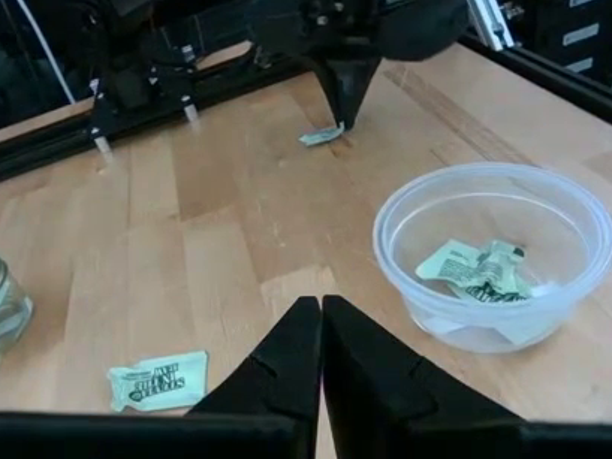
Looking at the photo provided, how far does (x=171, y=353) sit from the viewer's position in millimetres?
290

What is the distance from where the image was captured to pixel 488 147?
384 millimetres

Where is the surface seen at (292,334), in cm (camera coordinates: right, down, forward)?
(-0.3, 1.8, 8.4)

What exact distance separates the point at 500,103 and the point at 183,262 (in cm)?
29.6

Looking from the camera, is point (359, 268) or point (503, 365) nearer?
point (503, 365)

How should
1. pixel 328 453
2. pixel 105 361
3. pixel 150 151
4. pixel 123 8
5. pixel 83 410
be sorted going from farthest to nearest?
pixel 150 151 → pixel 123 8 → pixel 105 361 → pixel 83 410 → pixel 328 453

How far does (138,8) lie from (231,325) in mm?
354

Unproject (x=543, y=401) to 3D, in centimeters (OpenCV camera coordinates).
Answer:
(10.7, 7.8, 22.8)

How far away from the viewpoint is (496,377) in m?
0.241

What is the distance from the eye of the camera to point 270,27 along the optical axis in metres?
0.359

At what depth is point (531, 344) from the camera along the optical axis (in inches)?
9.79

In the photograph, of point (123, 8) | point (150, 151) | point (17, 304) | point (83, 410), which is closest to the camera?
point (83, 410)

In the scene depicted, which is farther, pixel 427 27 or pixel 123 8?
pixel 123 8

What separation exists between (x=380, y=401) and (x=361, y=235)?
0.904 ft

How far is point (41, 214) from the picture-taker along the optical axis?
1.486ft

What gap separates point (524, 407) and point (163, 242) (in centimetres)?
26.8

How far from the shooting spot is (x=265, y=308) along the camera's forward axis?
303mm

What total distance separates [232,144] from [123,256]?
162 millimetres

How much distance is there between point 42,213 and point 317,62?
0.300m

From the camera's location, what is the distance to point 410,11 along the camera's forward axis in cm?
34.2

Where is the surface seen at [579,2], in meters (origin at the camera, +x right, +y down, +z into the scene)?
(0.323, -0.271, 0.607)

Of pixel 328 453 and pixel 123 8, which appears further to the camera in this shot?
pixel 123 8

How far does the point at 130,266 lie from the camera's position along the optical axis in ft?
1.189
